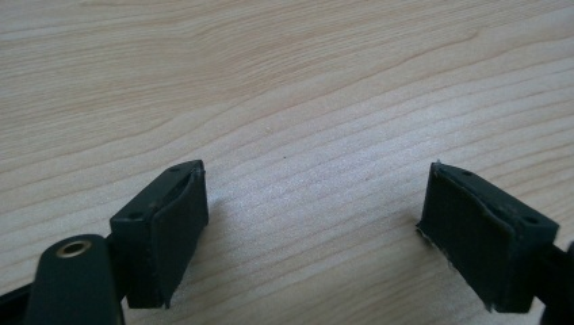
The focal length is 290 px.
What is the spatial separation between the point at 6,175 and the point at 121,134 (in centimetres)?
4.5

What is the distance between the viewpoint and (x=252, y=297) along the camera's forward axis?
0.328 feet

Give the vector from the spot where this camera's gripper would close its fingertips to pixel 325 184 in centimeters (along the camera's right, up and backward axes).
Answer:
(0.6, -0.1, -0.4)

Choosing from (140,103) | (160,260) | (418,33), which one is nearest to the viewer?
(160,260)

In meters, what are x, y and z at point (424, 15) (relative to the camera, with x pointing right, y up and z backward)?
(0.076, 0.082, -0.162)

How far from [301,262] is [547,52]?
0.17 m

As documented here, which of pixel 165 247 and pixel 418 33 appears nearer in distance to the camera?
pixel 165 247

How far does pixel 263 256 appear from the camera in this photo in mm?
106

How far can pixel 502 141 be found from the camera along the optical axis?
0.415 feet

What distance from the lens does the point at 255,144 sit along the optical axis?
0.12 metres

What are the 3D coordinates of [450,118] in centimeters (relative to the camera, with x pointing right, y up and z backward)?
(7.3, 2.0, -13.2)

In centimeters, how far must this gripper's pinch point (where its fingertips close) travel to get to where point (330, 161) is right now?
1.4

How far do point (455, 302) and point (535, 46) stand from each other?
0.14 meters

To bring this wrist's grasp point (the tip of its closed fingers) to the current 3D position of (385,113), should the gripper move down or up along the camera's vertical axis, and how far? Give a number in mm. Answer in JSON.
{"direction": "up", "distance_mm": 30}

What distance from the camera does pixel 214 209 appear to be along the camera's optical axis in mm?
113

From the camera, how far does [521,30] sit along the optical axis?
0.16 m

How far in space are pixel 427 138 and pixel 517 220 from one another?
0.235 feet

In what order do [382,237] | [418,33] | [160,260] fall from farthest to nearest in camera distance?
[418,33], [382,237], [160,260]

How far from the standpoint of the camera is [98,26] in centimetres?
15.5

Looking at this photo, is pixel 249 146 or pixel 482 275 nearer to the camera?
pixel 482 275

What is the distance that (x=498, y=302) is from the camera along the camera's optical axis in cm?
6.4

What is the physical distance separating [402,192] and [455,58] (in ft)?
0.27

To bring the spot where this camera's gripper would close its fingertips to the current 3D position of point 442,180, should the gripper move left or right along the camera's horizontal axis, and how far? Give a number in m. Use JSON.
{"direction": "right", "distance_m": 0.033}

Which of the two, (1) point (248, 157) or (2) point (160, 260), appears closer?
(2) point (160, 260)

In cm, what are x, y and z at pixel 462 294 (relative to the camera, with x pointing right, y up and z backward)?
(6.1, -4.6, -10.1)

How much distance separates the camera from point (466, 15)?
16.3 cm

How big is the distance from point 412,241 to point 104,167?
0.12 metres
